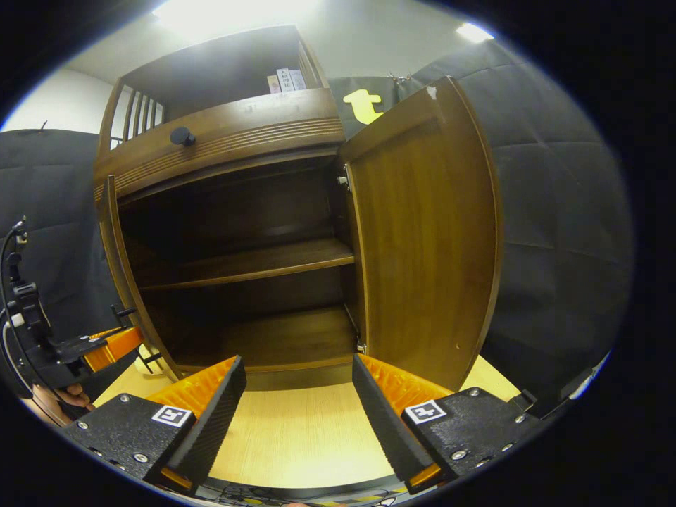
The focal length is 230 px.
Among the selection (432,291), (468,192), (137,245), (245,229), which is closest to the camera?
(468,192)

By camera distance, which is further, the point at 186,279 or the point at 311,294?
the point at 311,294

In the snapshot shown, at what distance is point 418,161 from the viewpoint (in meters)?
0.19

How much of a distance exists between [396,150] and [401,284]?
0.596 ft

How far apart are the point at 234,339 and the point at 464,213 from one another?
0.71 m

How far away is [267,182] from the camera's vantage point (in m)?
0.69

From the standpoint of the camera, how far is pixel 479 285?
15.0 cm

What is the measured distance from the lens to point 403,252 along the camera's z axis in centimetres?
26.4

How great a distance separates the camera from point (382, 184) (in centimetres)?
27.2

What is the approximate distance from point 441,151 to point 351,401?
596mm

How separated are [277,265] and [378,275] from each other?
205 mm

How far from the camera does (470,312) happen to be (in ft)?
0.53

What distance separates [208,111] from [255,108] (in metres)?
0.10

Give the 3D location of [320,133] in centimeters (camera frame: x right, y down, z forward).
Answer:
(-2.2, -23.9, 34.5)

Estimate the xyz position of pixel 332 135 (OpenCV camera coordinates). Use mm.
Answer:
(-1, -236, 349)

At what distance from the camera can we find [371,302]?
0.40 m

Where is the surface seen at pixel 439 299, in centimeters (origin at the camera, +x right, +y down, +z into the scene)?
(10.3, 5.0, 20.4)

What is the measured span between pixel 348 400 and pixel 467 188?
574mm

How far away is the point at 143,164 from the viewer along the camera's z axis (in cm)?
29.2

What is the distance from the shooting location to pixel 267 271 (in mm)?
406

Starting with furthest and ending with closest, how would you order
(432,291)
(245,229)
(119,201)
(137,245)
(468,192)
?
1. (245,229)
2. (137,245)
3. (119,201)
4. (432,291)
5. (468,192)

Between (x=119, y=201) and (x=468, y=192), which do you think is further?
(x=119, y=201)

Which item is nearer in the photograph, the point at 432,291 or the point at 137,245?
the point at 432,291
